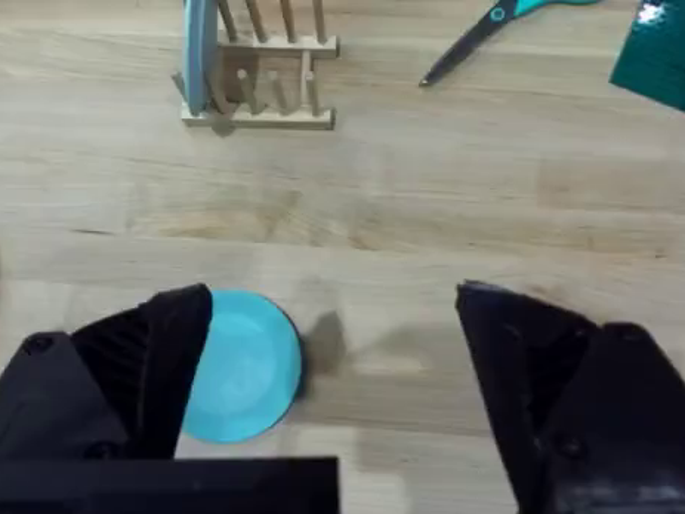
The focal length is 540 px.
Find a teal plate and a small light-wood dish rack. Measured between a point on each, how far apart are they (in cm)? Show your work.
Teal plate: at (246, 379), depth: about 41.2 cm
Small light-wood dish rack: at (250, 113), depth: about 44.9 cm
Gap across the image: about 21.3 cm
Depth gap = 44.9 - 41.2 = 3.7 cm
Distance = sqrt(gap across the image^2 + depth gap^2) = sqrt(21.3^2 + 3.7^2) = 21.6 cm
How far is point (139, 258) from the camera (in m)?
0.442
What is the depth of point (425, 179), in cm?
44.5
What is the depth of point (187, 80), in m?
0.373
